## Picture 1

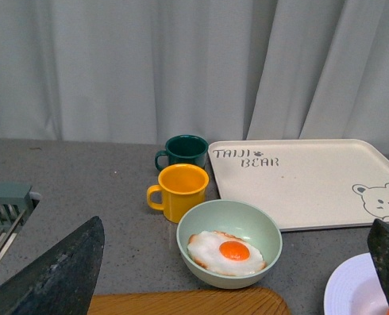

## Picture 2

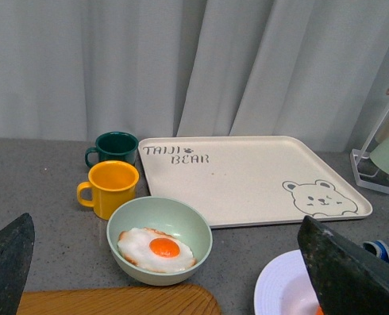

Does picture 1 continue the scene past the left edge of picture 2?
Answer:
yes
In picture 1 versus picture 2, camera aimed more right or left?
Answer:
left
